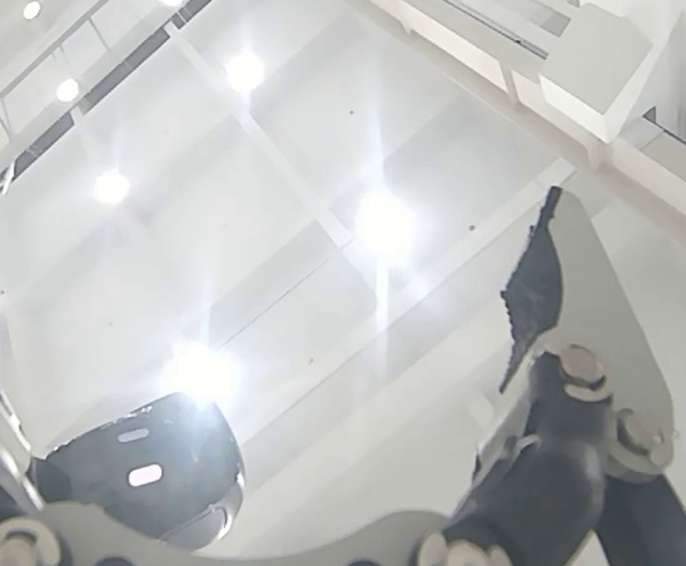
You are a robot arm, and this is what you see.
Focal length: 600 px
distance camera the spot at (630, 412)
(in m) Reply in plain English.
The estimated depth of the spot at (630, 412) from the camera is 0.091 m.
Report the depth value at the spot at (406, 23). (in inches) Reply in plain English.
The z-distance from the camera to the spot at (406, 23) is 228.3 in.
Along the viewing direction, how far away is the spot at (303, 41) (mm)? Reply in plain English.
From the viewpoint of this photo, the spot at (303, 41) is 6343 mm away.
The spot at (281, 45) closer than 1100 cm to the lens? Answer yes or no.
Yes.
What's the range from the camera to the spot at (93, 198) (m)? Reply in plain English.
Seen from the camera, the spot at (93, 198) lies at a depth of 6.270 m.
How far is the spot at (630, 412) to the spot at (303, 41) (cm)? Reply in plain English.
The direct distance between the spot at (630, 412) and the spot at (303, 41) works out to 681.0 cm.
